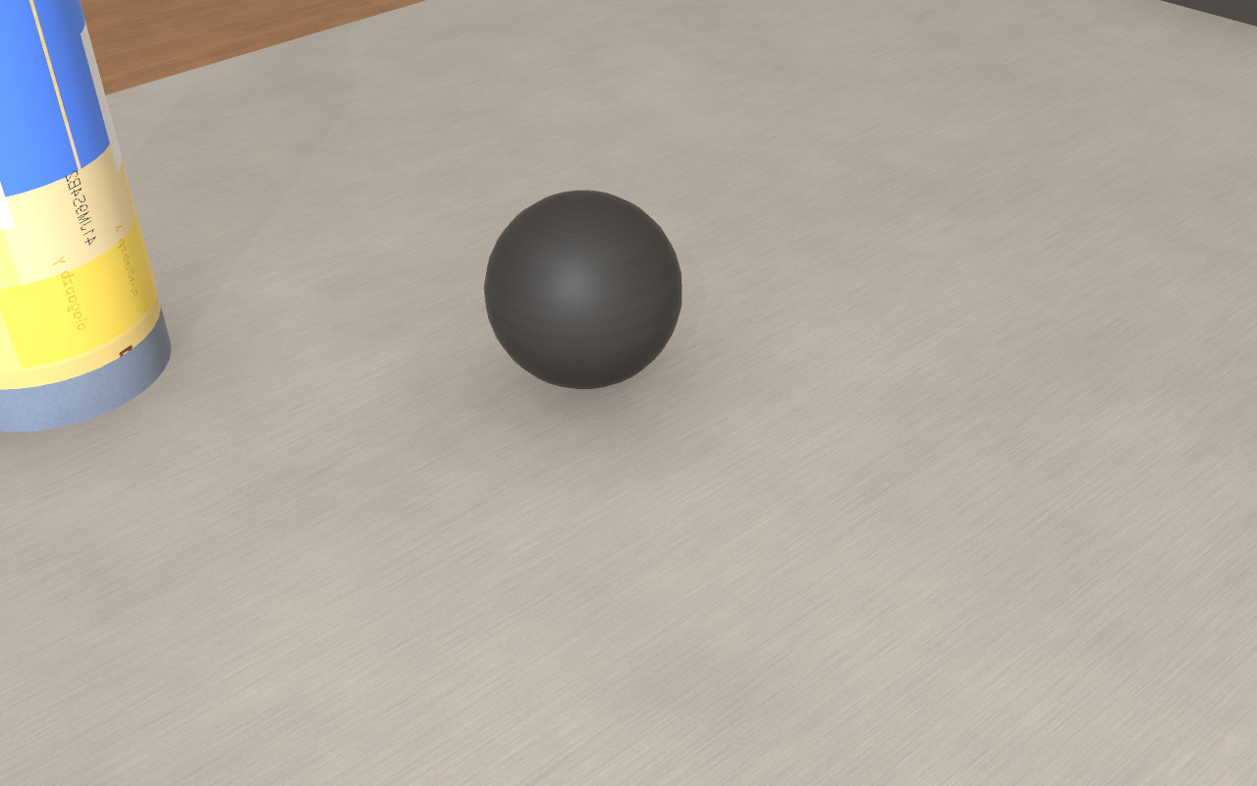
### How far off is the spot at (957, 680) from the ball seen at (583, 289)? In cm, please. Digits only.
13.9

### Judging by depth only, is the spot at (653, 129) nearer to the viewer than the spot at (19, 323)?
No

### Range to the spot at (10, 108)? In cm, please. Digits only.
34.8

